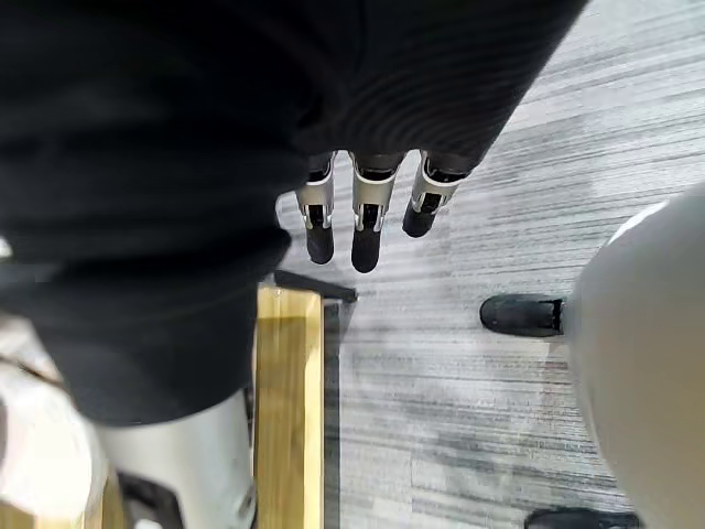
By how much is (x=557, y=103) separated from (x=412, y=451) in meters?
0.620

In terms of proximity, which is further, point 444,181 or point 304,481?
point 304,481

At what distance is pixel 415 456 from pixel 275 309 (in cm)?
34.9

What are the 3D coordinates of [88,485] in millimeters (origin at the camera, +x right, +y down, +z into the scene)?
(-168, 137, 217)

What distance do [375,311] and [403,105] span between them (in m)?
0.574

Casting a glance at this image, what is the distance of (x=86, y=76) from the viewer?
0.034 metres

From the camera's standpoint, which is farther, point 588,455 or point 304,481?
point 304,481

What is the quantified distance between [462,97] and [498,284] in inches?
20.78

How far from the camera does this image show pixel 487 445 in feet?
1.707

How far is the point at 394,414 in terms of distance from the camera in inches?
23.23

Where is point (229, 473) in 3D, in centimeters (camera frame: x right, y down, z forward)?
(-2.3, 4.0, 6.8)

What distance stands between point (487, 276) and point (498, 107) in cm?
52.0

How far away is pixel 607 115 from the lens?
0.496 m

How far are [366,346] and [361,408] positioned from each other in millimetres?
114

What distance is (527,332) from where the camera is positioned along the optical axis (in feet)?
1.642

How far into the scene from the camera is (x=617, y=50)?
500mm

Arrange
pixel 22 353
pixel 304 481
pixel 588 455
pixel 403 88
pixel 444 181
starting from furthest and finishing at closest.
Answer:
1. pixel 304 481
2. pixel 588 455
3. pixel 22 353
4. pixel 444 181
5. pixel 403 88

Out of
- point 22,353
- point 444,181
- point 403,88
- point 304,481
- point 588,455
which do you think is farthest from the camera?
point 304,481

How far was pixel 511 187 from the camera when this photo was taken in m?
0.541

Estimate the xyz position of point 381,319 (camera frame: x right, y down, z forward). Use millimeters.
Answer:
(73, 76, 620)

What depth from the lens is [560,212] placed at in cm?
50.8

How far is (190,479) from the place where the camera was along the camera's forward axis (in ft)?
0.203

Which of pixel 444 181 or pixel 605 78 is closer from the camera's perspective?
pixel 444 181
